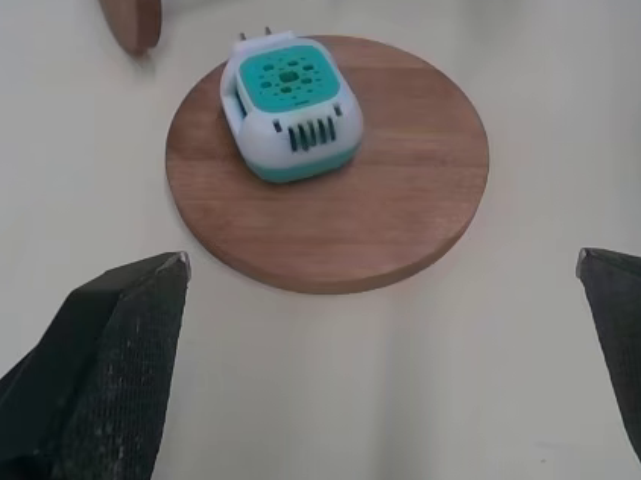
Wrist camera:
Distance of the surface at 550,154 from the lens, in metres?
0.267 metres
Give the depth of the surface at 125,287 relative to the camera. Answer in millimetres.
80 millimetres
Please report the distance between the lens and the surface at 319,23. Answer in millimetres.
318 millimetres
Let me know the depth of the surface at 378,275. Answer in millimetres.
227 millimetres
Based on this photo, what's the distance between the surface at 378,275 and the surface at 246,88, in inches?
3.4 inches
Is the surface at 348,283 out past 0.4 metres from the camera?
Nope
